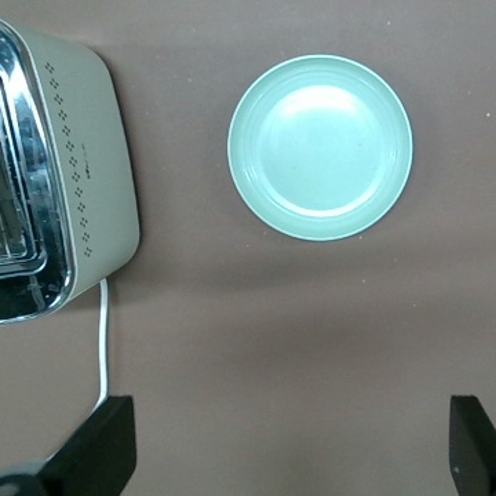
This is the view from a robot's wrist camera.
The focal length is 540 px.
Starting at the middle of the photo, does the path to the toaster head towards or away from the right border?
Away from
If the camera pans left, does the toaster leave the frame earlier or later than whatever is at the centre right now?
Later
